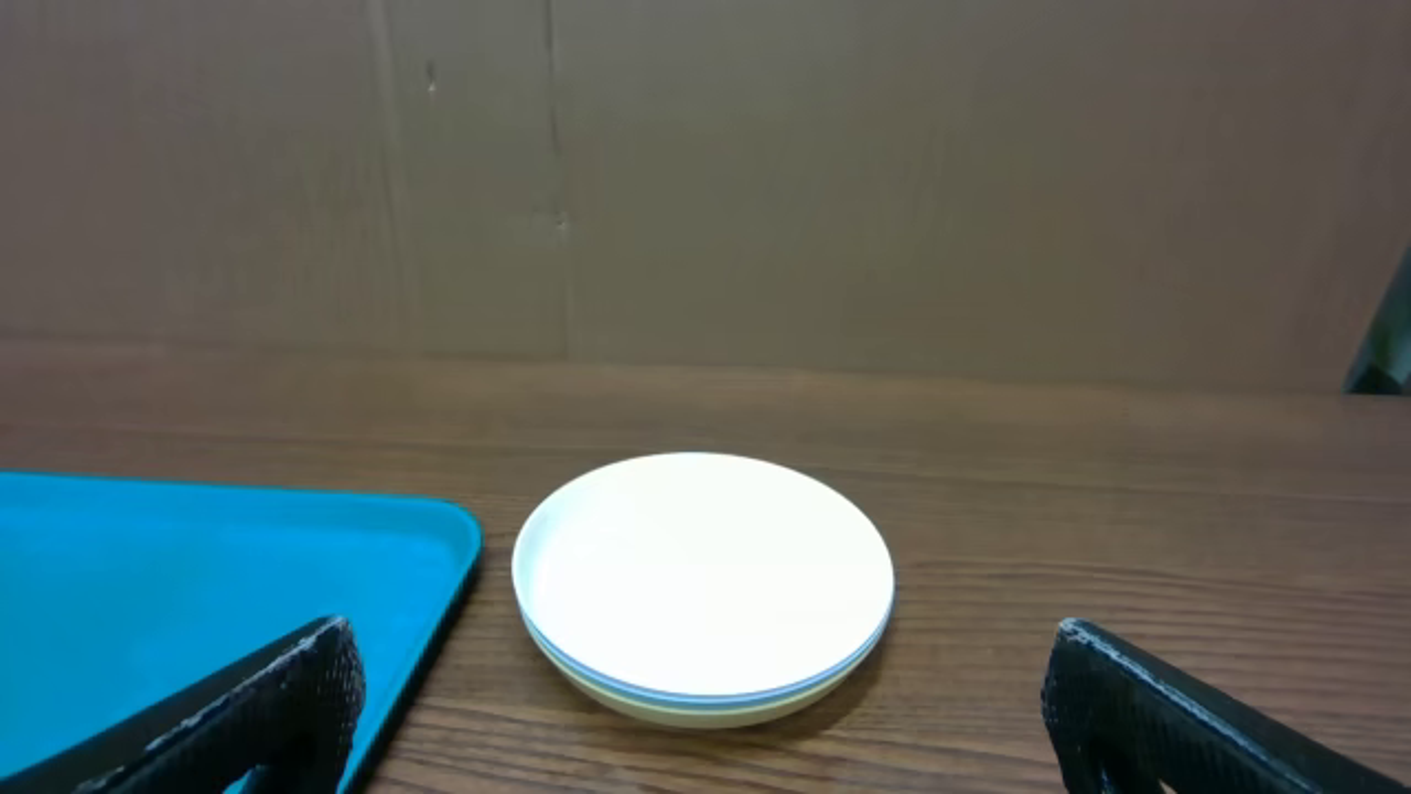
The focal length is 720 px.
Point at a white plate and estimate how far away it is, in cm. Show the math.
Pixel: (702, 565)
Edge pixels: (514, 574), (891, 574)
Size in pixels = 891 - 514 = 377 px
Real size: about 18.0 cm
Depth = focal length * real size / size in pixels = 720 * 18.0 / 377 = 34.4 cm
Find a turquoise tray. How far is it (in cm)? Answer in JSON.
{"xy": [164, 574], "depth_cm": 37.2}
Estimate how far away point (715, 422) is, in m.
0.538
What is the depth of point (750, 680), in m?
0.307
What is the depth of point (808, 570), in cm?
37.1
